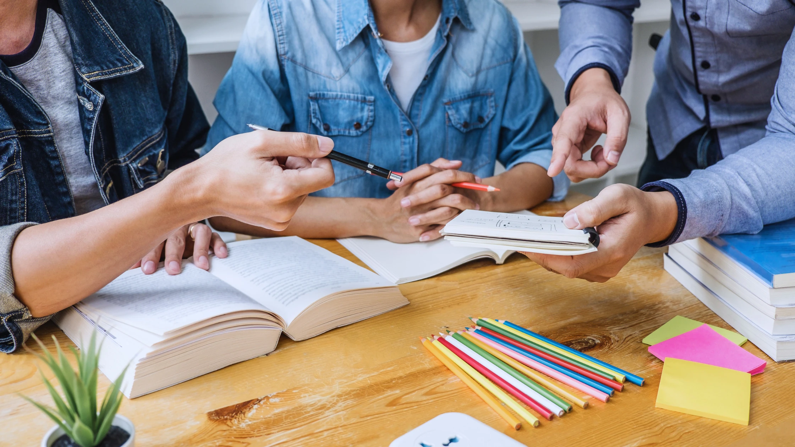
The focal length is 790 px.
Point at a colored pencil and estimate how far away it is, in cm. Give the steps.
Location: (557, 360)
Edges: (480, 327), (623, 387)
Size in the image = √((623 − 480)² + (387 − 327)²) = 155 px
Physical size ≈ 12.2 cm
Distance from the camera = focal length × physical size / size in the image = 790 × 12.2 / 155 = 62.2 cm
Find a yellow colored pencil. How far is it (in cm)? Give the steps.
Location: (558, 350)
Edges: (478, 318), (625, 379)
Size in the image = √((625 − 478)² + (379 − 318)²) = 159 px
Physical size ≈ 12.4 cm
Distance from the camera = focal length × physical size / size in the image = 790 × 12.4 / 159 = 61.6 cm
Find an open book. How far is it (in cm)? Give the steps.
Location: (224, 310)
Edges: (74, 341), (393, 284)
Size in the image = √((393 − 74)² + (341 − 284)²) = 324 px
Physical size ≈ 27.8 cm
Distance from the camera = focal length × physical size / size in the image = 790 × 27.8 / 324 = 67.8 cm
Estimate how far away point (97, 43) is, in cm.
81.8
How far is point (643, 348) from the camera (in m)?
0.674
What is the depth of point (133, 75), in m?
0.854
